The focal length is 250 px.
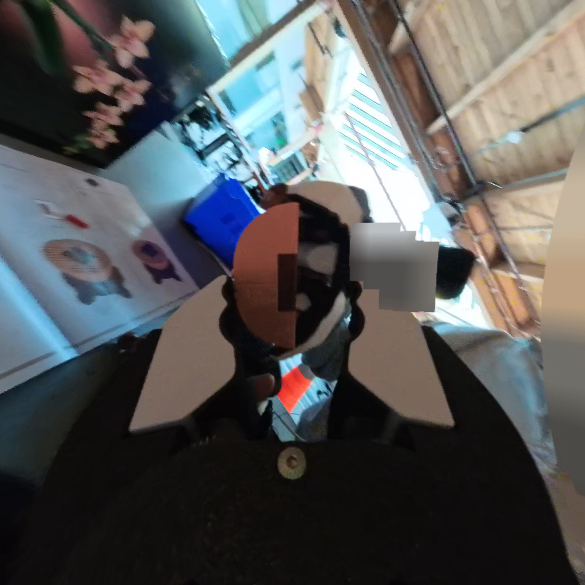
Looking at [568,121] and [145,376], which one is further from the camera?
[568,121]

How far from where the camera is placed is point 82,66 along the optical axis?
0.620 feet

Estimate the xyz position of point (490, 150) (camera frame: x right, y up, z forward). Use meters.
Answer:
(2.581, 1.846, 3.201)

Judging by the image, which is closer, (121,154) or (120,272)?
(120,272)

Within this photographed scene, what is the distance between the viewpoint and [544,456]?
0.692 ft

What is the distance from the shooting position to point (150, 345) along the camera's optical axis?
0.084 meters

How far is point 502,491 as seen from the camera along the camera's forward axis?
4.9 centimetres

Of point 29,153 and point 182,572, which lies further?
point 29,153

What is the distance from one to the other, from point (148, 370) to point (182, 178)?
60.4cm

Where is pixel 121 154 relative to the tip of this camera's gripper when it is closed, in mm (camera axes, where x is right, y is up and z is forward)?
(-206, 157, 150)

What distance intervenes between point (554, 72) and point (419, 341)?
367.0 cm

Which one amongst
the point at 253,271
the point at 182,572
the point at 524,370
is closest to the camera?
the point at 182,572

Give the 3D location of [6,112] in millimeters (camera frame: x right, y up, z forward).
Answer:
(-221, 140, 190)

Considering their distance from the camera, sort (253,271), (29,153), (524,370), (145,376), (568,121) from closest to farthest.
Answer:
(145,376)
(253,271)
(29,153)
(524,370)
(568,121)

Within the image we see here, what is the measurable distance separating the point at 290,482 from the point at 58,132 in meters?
0.335

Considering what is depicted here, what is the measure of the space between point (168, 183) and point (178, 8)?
0.318 metres

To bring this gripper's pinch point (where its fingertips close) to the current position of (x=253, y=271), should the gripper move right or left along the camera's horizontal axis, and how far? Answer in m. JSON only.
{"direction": "left", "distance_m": 0.020}

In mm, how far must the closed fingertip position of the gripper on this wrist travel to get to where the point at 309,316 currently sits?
39

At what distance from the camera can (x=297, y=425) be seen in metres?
0.393

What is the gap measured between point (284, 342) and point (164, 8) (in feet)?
0.865

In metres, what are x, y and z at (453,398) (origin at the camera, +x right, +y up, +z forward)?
(0.043, -0.028, 0.065)

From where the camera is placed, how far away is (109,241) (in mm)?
246

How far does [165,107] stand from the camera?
267 millimetres

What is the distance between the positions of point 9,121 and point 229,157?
4801mm

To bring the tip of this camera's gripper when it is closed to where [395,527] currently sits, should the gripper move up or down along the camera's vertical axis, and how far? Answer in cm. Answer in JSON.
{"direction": "down", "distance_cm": 4.8}

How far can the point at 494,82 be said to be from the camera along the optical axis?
2.495 m

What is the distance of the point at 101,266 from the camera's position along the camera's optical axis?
0.219 metres
